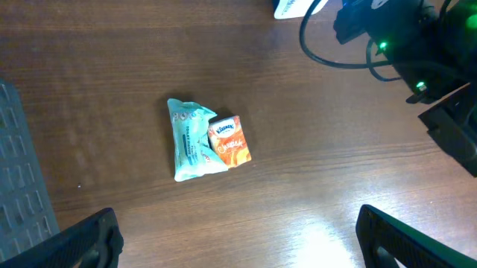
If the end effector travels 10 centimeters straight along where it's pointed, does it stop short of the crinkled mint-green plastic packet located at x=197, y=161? yes
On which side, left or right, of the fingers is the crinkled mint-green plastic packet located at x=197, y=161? left
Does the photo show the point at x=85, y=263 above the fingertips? no
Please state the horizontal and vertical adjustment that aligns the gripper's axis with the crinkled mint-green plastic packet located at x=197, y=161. 6.1 centimeters to the left, 11.9 centimeters down
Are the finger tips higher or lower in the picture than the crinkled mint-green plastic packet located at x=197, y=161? lower
